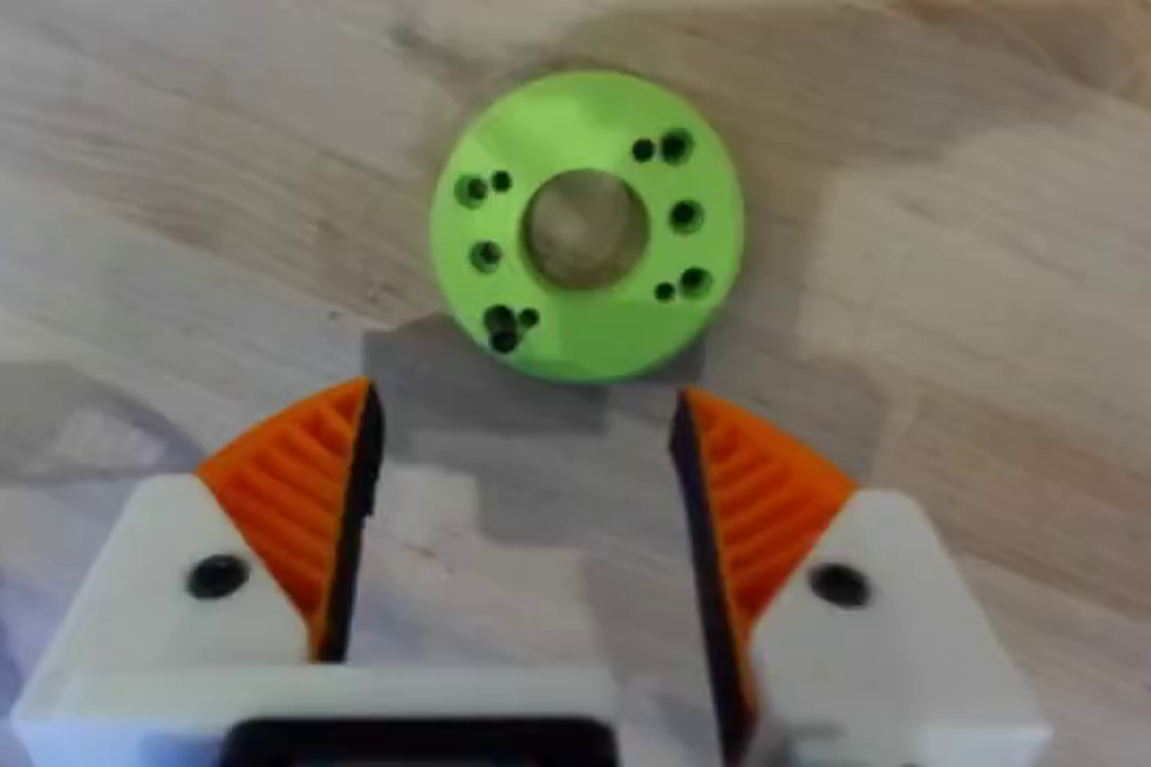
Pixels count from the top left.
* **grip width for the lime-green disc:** 8.8 centimetres
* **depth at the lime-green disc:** 21.4 centimetres
